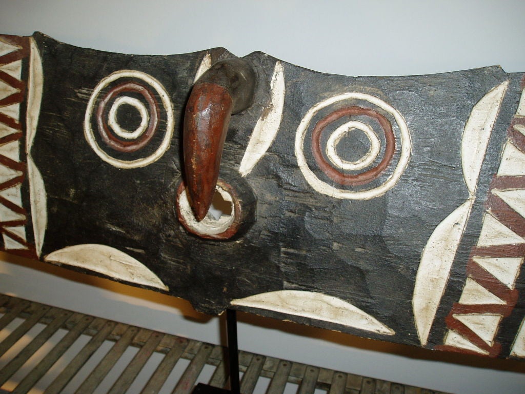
How far is the white painted circle seen at (350, 193) from me, looking through this camera in cm? Just the number. 77.0
What depth would a depth sensor at the camera report for the concentric circle eye seen at (352, 146) in cm? Just the number. 76.5
I'd like to know the width of the white painted circle seen at (350, 193). [cm] Just the number. 13.3
Would the concentric circle eye seen at (352, 146) go between two walls 23 centimeters apart? Yep.
Quick question, how long is the protruding carved beak seen at (213, 125) in cm? Just the number. 17.4
